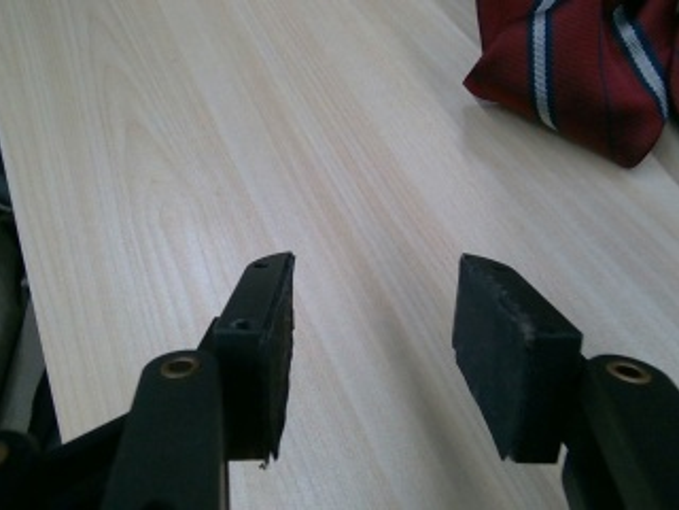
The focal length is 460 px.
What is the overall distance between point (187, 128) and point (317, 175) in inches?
2.72

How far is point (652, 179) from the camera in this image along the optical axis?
6.20 inches

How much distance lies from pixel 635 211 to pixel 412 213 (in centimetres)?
7.4

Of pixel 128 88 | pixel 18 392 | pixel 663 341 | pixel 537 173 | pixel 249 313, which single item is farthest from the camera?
pixel 18 392

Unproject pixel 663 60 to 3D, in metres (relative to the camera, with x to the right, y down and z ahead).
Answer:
(0.103, -0.062, 0.148)

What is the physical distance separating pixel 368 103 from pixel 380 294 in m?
0.082

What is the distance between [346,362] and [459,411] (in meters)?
0.040

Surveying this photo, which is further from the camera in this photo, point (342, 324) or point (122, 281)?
point (122, 281)

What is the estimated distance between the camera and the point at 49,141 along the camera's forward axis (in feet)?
0.740

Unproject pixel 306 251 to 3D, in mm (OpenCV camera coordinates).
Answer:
(-13, -1, 177)

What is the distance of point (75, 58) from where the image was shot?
24.2 cm

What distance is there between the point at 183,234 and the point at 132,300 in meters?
0.034

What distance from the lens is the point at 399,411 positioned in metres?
0.151

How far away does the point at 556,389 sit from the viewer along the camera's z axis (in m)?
0.072

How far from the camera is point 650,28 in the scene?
0.147 m

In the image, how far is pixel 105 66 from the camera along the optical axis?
0.768 feet

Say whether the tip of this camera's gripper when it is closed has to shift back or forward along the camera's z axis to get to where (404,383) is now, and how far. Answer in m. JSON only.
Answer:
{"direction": "forward", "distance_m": 0.041}

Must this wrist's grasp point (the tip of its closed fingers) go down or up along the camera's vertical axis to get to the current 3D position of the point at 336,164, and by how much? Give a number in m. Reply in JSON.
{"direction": "up", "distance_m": 0.043}

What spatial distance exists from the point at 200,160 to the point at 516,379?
0.168m

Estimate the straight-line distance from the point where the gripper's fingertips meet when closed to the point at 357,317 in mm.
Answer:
54

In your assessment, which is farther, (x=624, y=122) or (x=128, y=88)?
(x=128, y=88)

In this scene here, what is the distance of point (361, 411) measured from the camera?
6.06 inches

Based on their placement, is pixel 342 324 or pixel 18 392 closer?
pixel 342 324

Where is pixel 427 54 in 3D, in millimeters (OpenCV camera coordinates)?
(37, -84, 193)

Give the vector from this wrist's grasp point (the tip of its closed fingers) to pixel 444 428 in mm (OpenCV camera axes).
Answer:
(27, 48, 34)

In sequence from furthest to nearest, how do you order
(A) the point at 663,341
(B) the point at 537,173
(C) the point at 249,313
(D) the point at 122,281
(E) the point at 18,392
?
(E) the point at 18,392, (D) the point at 122,281, (B) the point at 537,173, (A) the point at 663,341, (C) the point at 249,313

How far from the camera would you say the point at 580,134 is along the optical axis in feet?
0.516
